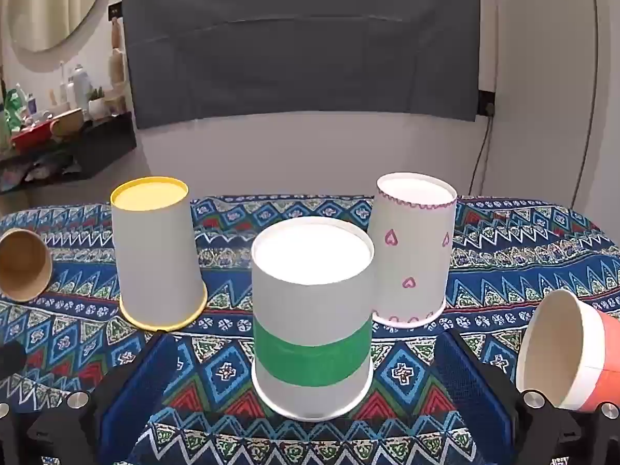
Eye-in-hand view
> How much is the width of the green-banded cup at [312, 324] in inches? No need to be exact. Spell it out.
two inches
> At what distance from the camera does the heart-printed cup at [413, 251] appear in inches? No need to be exact. Spell it out.
seven inches
> Okay, the green-banded cup at [312, 324] versus the yellow-rimmed cup at [157, 256]: which one's closer to the camera?
the green-banded cup
> How far is the patterned bench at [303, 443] from where the picture was taken in inches? No need to be exact. Spell it out.
six inches
